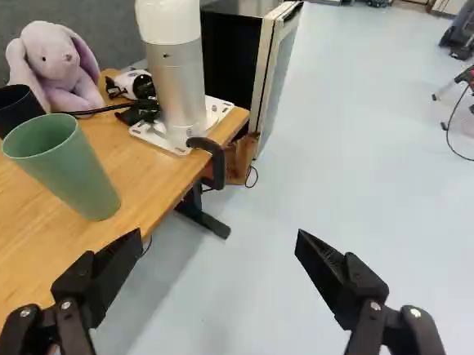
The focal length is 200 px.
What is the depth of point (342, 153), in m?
1.509
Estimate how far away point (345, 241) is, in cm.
107.1
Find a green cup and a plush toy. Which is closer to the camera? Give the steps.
Green cup: at (74, 173), depth ≈ 26.2 cm
Plush toy: at (53, 65), depth ≈ 44.5 cm
Compare the depths: 26.2 < 44.5
Closer to the camera: green cup
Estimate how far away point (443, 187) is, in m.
1.307
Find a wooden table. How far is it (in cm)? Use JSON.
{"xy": [13, 241], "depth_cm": 33.3}
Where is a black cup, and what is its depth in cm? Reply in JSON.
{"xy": [10, 110], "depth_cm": 29.0}
